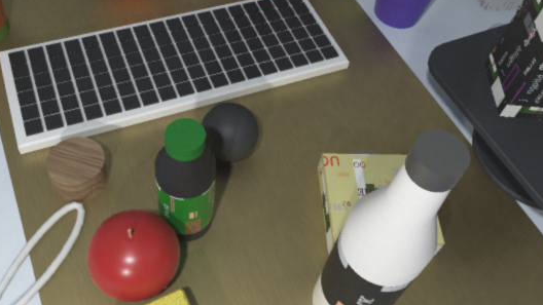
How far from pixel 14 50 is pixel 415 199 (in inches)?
18.25

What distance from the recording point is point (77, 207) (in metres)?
0.506

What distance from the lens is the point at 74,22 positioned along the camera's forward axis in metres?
0.640

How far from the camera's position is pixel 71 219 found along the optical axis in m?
0.506

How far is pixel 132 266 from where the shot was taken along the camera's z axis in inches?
16.69

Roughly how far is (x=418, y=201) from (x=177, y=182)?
0.187m

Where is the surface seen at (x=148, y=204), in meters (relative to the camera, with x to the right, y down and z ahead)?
(-0.114, 0.048, 0.522)

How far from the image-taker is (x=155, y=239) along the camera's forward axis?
43.6cm

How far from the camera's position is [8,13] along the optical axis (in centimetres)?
63.5

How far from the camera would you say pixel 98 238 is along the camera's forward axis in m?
0.436

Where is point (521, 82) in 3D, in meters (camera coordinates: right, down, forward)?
(0.197, -0.055, 0.449)

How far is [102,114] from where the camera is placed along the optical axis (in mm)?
552
